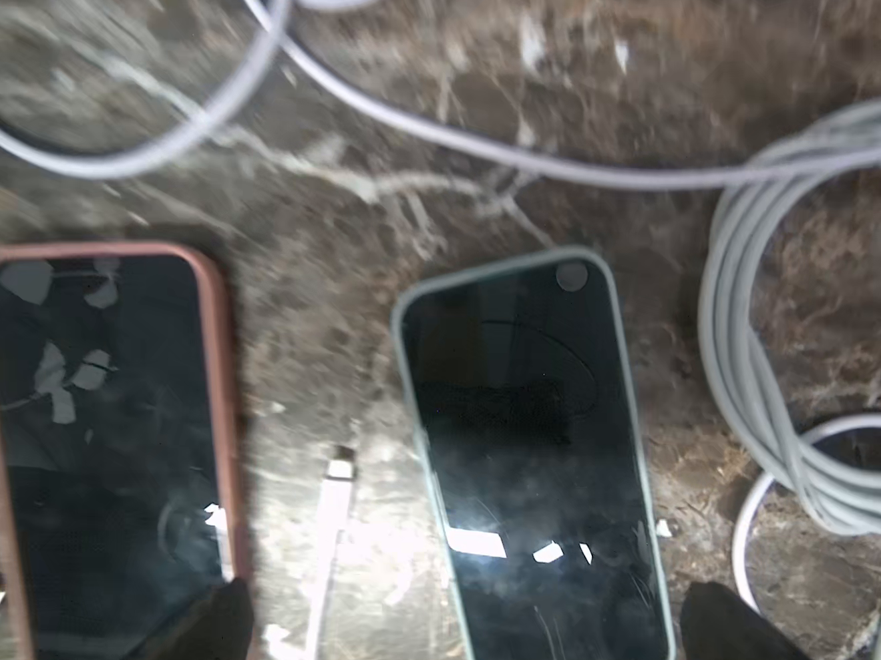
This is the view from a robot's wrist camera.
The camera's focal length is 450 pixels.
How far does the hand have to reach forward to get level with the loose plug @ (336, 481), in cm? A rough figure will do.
6 cm.

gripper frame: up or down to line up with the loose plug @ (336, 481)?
Down.

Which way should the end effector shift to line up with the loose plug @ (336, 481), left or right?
Left.

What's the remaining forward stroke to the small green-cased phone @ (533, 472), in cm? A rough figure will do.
6 cm.

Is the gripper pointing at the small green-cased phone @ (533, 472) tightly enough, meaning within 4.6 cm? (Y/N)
Y.

